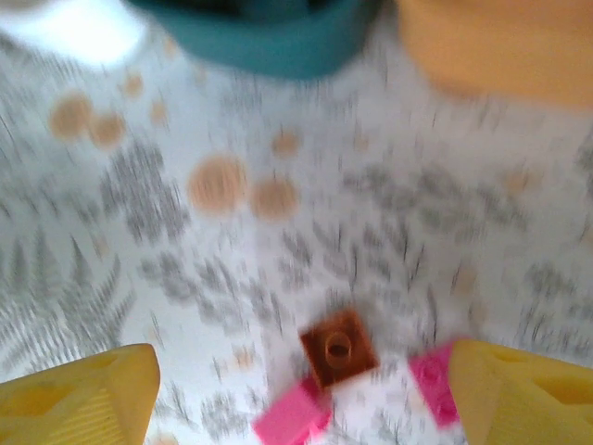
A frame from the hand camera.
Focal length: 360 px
**Question:** If you cut the photo vertically between the pink brick at pixel x=429, y=368 and the brown-orange lego at pixel x=338, y=348, would the brown-orange lego at pixel x=338, y=348 be on the left-hand piece?
**Answer:** yes

**Question:** If the aim is to nudge the brown-orange lego at pixel x=338, y=348 so it ends up further from the pink brick at pixel x=429, y=368, should the gripper contact the brown-orange lego at pixel x=338, y=348 on its right or left side from the camera's perspective?
**Answer:** right

